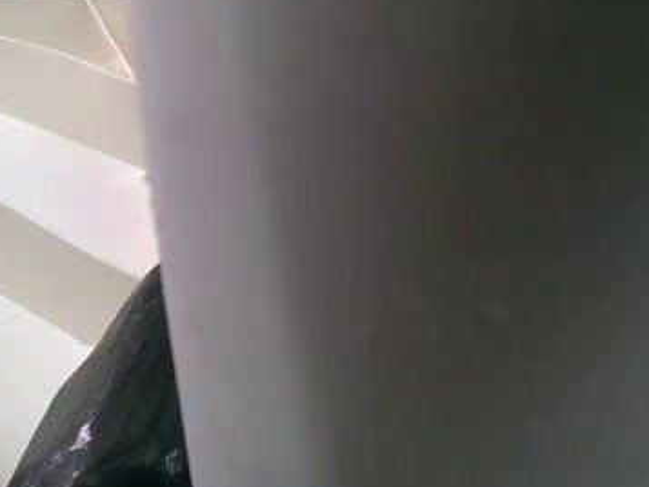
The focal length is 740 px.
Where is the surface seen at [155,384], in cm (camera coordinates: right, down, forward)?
(-1.4, 1.2, 6.4)

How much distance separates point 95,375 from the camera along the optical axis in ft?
0.213

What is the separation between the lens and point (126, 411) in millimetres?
62

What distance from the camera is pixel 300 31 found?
4.9 centimetres

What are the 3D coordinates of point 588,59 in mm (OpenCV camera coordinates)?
(17, -12, 46)

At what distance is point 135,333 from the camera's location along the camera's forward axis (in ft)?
0.221

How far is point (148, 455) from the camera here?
0.200 ft

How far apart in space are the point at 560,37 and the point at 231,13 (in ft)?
0.073

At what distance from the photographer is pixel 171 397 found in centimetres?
6.4

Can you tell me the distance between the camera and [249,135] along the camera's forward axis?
54 mm

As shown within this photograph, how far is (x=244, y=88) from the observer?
5.2 cm

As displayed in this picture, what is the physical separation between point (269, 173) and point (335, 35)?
0.039 ft
